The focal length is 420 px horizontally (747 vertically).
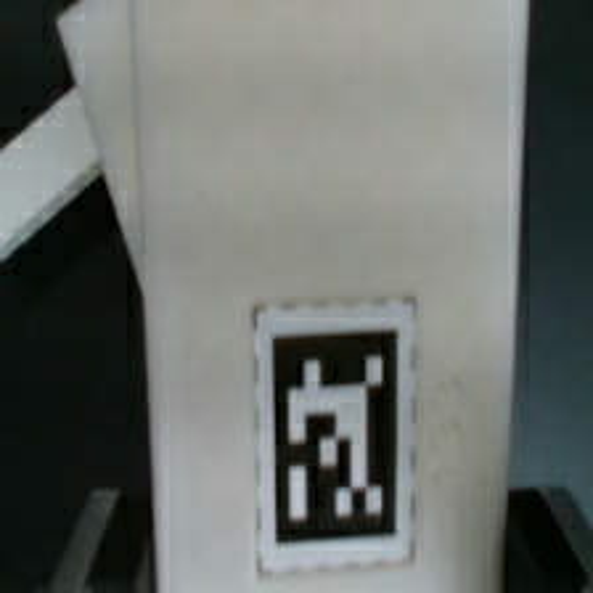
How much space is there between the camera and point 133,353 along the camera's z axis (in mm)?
233

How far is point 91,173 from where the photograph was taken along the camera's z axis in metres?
0.20

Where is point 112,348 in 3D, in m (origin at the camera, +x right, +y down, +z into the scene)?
(-0.103, 0.017, 0.231)

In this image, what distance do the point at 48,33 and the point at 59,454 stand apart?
0.415 ft

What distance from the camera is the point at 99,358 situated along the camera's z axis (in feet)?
0.76

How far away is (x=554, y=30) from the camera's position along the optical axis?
238mm

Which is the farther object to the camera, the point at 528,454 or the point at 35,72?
the point at 528,454

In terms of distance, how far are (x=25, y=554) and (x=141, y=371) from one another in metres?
0.09

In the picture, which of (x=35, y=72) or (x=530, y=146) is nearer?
(x=35, y=72)

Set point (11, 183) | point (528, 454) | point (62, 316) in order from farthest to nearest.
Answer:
point (528, 454), point (62, 316), point (11, 183)

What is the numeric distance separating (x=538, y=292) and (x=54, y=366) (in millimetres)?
280

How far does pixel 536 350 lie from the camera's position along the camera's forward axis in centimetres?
25.8

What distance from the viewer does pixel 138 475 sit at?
9.44 inches

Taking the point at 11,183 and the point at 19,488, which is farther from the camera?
the point at 19,488

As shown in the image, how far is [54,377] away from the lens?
0.752 feet

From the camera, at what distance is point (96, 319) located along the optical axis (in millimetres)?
228

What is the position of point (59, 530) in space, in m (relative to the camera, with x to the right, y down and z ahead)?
(-0.137, 0.076, 0.238)

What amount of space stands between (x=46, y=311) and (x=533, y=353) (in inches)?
11.08

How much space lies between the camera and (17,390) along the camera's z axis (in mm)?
228

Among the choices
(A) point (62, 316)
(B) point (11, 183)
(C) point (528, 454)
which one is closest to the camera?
(B) point (11, 183)

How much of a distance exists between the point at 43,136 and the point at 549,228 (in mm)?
271

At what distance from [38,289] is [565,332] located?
1.000 feet

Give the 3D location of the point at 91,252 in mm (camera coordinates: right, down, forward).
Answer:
(-112, -12, 224)
